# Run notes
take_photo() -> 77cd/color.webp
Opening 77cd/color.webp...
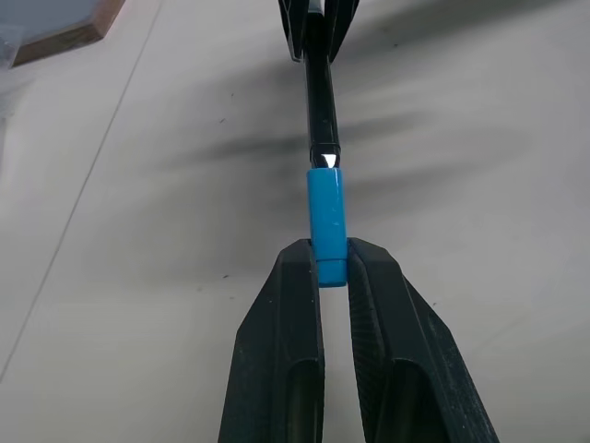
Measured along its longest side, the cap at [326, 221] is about 3.4 cm.
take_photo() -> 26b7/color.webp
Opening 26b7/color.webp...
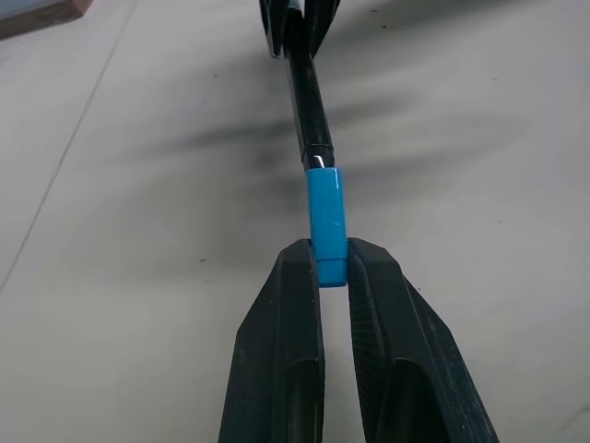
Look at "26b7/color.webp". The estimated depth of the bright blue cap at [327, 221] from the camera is 10.0 cm.
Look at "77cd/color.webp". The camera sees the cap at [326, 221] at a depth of 10.0 cm.
